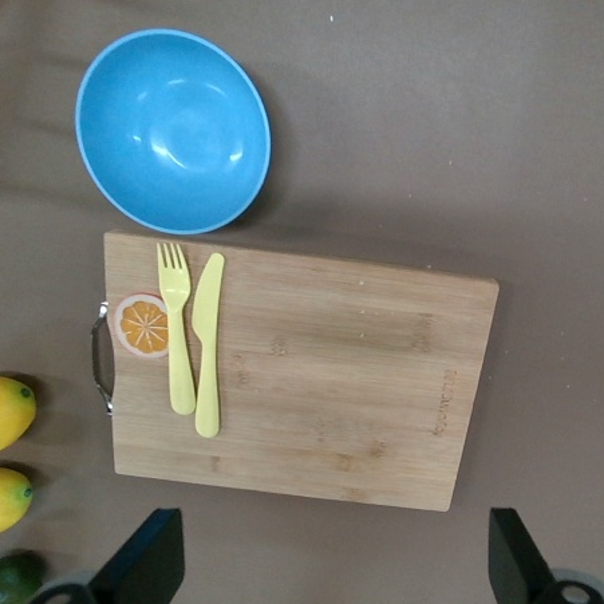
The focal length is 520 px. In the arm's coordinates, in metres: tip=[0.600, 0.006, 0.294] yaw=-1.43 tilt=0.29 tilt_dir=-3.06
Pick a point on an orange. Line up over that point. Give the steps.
Orange: at (141, 314)
Spot straight below the gripper: (362, 270)
Gap right in the picture ≈ -0.189 m
Gap up in the picture ≈ -0.034 m
Picture right, in the arm's axes = (cos(yaw), sin(yaw)) = (cos(-1.43), sin(-1.43)) = (0.140, -0.990)
Picture up, in the arm's axes = (-sin(yaw), cos(yaw)) = (0.990, 0.140)
Move = gap right · picture right + gap up · picture up = -0.189 · (0.140, -0.990) + (-0.034) · (0.990, 0.140) = (-0.060, 0.182) m
Goal = tip + move = (0.600, 0.006) + (-0.060, 0.182) = (0.540, 0.188) m
Distance to move = √((-0.060)² + 0.182²) = 0.192 m
Lined up to begin with (within 0.02 m)? 0.192 ≥ 0.02, so no
